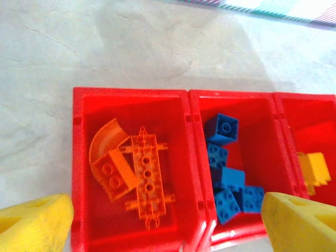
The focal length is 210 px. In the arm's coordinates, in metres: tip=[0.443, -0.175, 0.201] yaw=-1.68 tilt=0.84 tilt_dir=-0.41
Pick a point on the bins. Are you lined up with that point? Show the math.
Bins: pixel (131, 92)
Going straight down, the gripper lands at: (121, 202)
Gap right in the picture ≈ -0.005 m (measured in the arm's xy plane; from this camera angle, the point appears right of the landing spot)
Gap up in the picture ≈ 0.107 m
Picture right, in the arm's axes = (cos(yaw), sin(yaw)) = (cos(-1.68), sin(-1.68)) = (-0.109, -0.994)
Picture up, in the arm's axes = (-sin(yaw), cos(yaw)) = (0.994, -0.109)
Move = gap right × picture right + gap up × picture up = -0.005 × (-0.109, -0.994) + 0.107 × (0.994, -0.109) = (0.107, -0.007) m
Goal = tip + move = (0.443, -0.175) + (0.107, -0.007) = (0.550, -0.182) m
Length of the move = √(0.107² + (-0.007)²) = 0.107 m
Lined up (within 0.02 m)? 0.107 ≥ 0.02, so no
